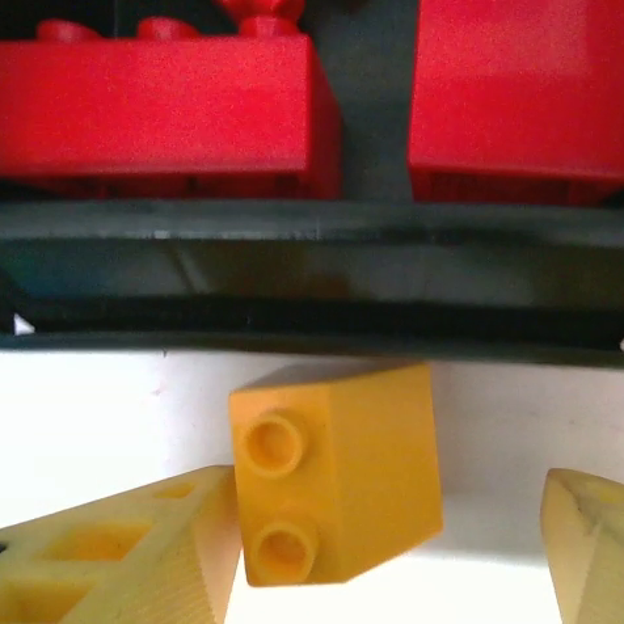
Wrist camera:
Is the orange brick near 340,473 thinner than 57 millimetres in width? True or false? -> true
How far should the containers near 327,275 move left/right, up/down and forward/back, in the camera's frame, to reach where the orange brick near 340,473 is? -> right: 0 millimetres, down: 30 millimetres, forward: 13 millimetres
